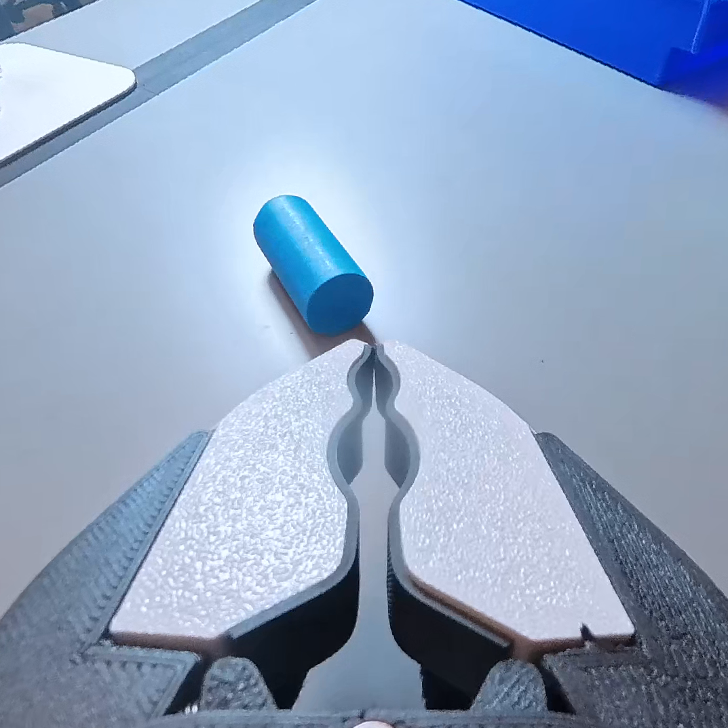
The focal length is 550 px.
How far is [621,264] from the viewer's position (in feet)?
0.792

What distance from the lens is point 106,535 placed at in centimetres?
7.6

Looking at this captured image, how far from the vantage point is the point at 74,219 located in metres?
0.293

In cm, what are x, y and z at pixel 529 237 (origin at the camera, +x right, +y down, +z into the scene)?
(7.8, -5.9, 25.8)

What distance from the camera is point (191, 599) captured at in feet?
0.220

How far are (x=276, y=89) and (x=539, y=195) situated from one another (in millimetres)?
204

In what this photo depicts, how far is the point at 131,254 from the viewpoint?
0.885 ft

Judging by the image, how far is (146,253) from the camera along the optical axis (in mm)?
270

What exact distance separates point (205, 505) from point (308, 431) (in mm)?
23

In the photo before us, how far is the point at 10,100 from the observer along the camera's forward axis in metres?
0.382

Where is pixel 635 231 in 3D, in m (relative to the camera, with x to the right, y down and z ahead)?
(0.127, -0.061, 0.255)

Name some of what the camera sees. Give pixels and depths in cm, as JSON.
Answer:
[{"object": "grey table", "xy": [641, 368], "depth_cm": 20.3}, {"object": "pillar", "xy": [312, 274], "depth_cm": 20.8}]

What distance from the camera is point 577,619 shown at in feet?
0.211
